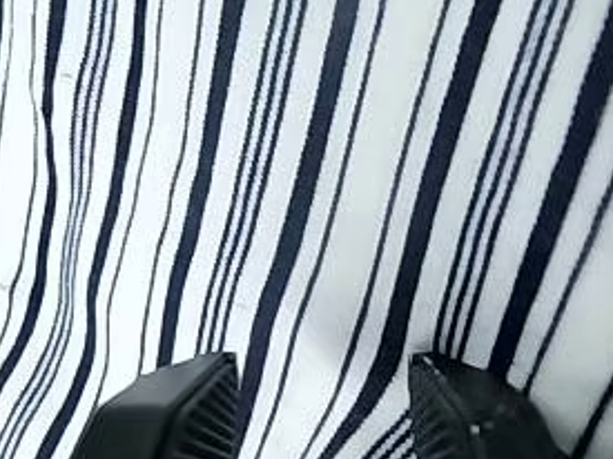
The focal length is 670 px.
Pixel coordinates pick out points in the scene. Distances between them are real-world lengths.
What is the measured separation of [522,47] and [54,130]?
0.11 meters

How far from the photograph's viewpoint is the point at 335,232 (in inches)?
4.18

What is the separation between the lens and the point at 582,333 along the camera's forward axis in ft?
0.26

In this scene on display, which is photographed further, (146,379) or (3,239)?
(3,239)

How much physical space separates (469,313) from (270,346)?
4.0 cm

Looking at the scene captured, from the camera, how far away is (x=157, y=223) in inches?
5.40

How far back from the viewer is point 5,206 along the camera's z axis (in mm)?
180

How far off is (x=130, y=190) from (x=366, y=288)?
6.2cm

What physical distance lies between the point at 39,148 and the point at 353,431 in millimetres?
105

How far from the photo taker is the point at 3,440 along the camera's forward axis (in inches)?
7.60

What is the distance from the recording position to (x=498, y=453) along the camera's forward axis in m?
0.06

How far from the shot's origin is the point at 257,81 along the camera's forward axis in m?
0.12

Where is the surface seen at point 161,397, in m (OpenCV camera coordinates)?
(-0.017, 0.020, 0.077)

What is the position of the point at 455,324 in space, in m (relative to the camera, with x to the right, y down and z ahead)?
(0.021, 0.013, 0.092)

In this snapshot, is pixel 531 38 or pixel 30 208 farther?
pixel 30 208

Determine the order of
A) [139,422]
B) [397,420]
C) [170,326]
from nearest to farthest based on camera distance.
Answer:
[139,422]
[397,420]
[170,326]

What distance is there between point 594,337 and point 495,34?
38mm

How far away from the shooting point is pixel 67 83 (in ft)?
0.51

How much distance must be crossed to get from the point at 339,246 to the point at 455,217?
0.070 ft

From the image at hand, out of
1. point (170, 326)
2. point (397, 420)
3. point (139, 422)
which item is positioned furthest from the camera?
point (170, 326)

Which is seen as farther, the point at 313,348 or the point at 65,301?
the point at 65,301

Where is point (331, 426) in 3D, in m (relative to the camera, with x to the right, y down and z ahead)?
(0.004, 0.033, 0.108)

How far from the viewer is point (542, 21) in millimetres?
81
